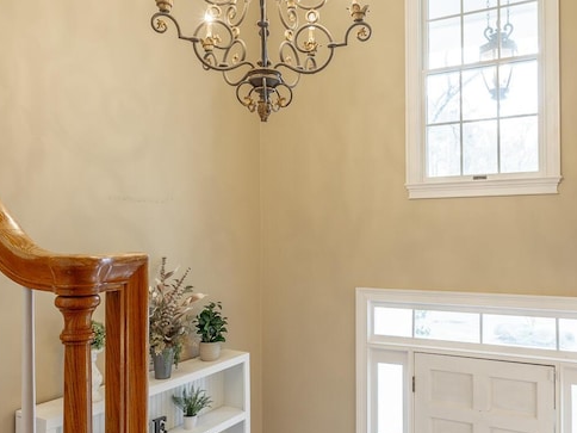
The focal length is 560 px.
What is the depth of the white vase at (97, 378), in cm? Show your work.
Opposite edges: (97, 350), (98, 400)
Actual size ~ 23.3 cm
Size in the image = sqrt((98 - 97)**2 + (400 - 350)**2) = 50 px
Distance = focal length * actual size / size in the image = 560 * 23.3 / 50 = 261.0 cm
